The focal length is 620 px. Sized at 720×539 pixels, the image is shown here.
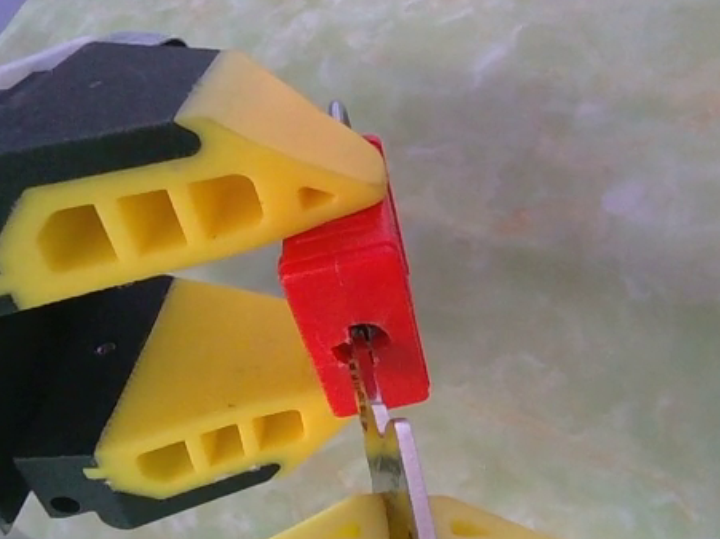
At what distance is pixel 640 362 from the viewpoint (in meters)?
0.204

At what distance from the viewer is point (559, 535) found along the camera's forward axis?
192 millimetres

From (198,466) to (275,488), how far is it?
0.117 metres

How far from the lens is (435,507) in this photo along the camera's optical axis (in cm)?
8.3

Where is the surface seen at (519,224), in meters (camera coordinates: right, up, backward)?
(0.064, 0.018, -0.245)

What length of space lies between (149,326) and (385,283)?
0.071 m

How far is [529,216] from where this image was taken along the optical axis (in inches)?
9.62

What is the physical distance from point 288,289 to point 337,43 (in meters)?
0.257

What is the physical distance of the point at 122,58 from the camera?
0.119m

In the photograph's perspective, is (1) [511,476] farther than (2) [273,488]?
No

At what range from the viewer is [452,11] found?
30.9 cm

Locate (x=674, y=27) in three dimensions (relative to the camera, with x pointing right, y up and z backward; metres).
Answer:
(0.132, 0.101, -0.255)

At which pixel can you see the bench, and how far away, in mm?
[645, 142], 238 mm

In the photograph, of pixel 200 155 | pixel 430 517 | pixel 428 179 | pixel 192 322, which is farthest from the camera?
pixel 428 179

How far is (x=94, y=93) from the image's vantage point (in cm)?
10.4

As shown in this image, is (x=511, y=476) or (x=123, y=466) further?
(x=511, y=476)

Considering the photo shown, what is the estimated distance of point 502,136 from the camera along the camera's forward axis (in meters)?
0.265

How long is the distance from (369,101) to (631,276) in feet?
0.501

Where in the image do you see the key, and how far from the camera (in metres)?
[398, 461], 0.081 metres

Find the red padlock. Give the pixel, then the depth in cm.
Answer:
[352, 295], 10.6 cm
